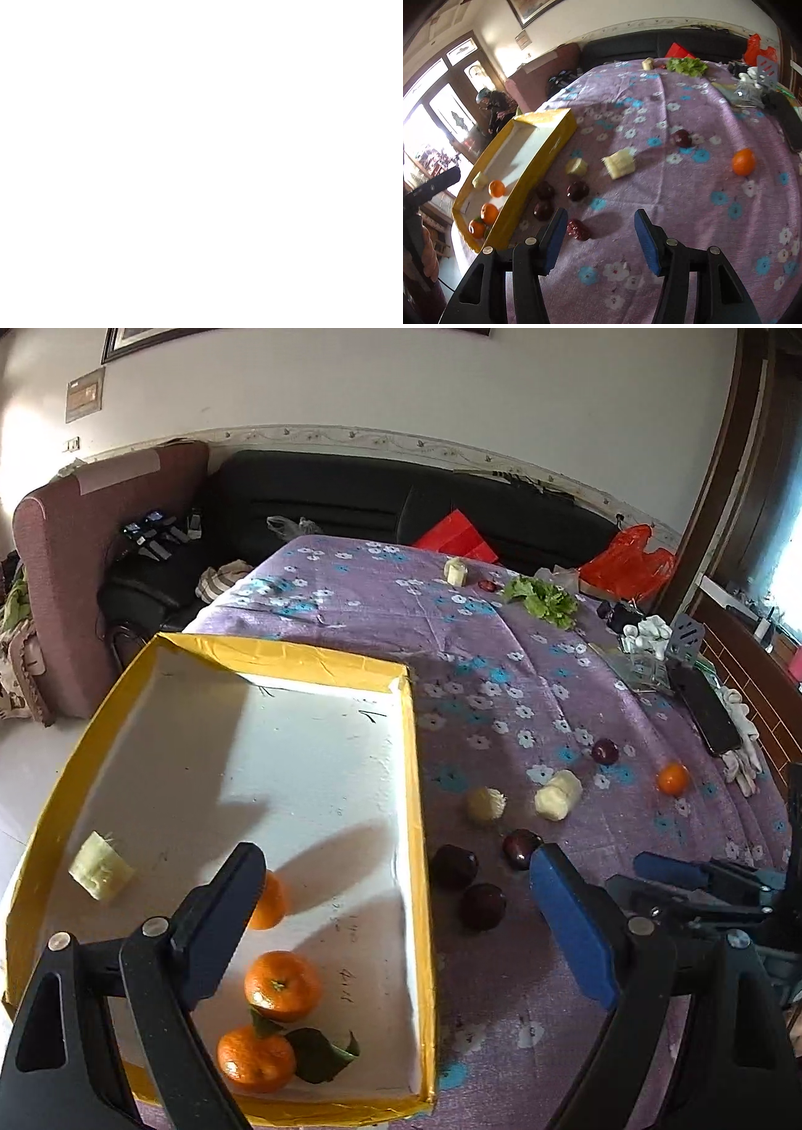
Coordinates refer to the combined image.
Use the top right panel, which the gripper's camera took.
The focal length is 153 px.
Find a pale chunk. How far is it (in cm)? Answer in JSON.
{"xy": [620, 163], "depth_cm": 18.0}
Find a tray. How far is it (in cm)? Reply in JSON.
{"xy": [543, 159], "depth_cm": 23.3}
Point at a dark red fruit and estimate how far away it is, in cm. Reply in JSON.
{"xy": [578, 230], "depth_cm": 15.5}
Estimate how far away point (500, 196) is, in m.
0.239
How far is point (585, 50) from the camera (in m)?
1.229
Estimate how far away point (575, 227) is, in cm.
15.8
